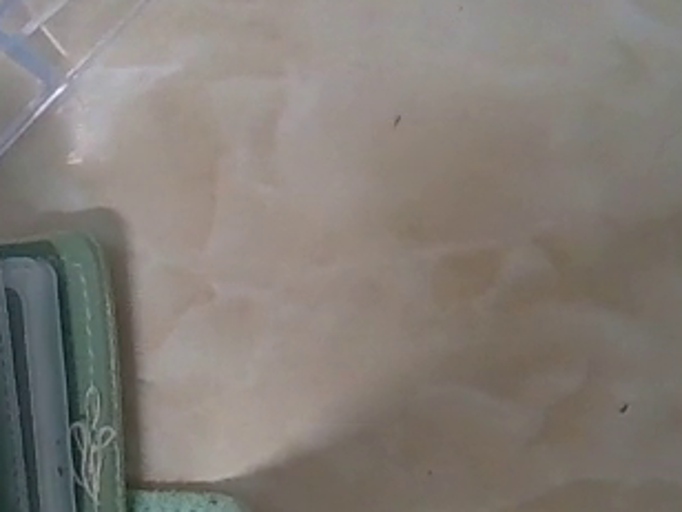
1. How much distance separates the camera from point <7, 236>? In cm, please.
14.2 cm.
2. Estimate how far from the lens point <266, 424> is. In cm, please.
12.9 cm.
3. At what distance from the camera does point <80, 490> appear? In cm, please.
12.7 cm.
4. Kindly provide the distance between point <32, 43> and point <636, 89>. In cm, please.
9.2 cm.
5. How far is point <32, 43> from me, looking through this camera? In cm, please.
14.1 cm.
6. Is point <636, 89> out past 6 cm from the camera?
Yes.
